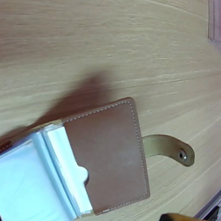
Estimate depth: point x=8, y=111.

0.149m.

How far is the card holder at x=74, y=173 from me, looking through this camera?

0.180m.

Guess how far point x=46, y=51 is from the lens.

0.161m.

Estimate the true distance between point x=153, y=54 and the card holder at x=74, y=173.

0.149m.

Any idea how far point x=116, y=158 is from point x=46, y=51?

0.104m.

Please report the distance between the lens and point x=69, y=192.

0.182m.

